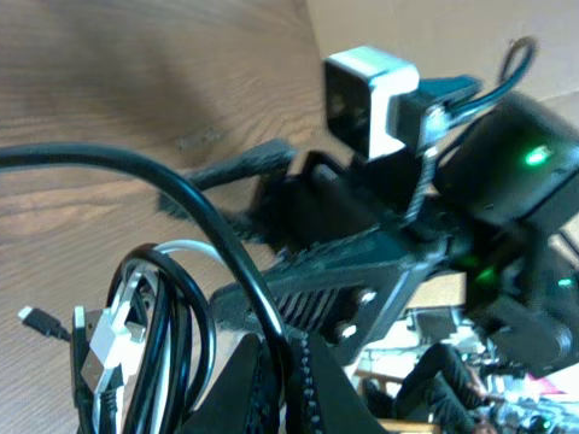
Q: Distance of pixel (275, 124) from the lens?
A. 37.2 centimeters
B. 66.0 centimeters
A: B. 66.0 centimeters
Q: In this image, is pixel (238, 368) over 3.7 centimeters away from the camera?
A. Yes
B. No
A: A. Yes
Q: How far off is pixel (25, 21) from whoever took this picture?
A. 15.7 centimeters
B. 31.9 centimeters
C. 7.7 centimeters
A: B. 31.9 centimeters
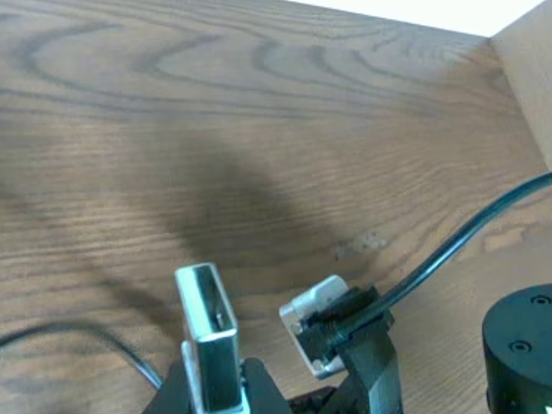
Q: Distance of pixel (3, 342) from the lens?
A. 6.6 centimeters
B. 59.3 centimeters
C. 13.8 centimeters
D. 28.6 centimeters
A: D. 28.6 centimeters
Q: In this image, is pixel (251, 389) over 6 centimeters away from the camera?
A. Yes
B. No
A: A. Yes
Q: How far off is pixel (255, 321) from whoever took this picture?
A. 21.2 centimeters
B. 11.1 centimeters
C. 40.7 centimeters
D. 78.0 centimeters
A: C. 40.7 centimeters
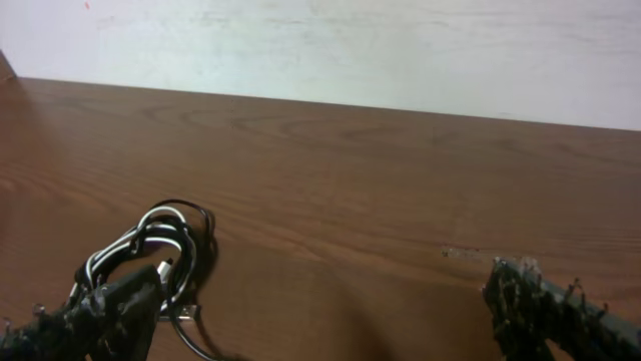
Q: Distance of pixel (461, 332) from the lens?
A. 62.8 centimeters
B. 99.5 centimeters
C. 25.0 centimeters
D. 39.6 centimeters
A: C. 25.0 centimeters
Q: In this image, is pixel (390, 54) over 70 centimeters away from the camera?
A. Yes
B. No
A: B. No
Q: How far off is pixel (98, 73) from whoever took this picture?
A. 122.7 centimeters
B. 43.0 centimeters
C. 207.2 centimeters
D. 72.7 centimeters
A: D. 72.7 centimeters
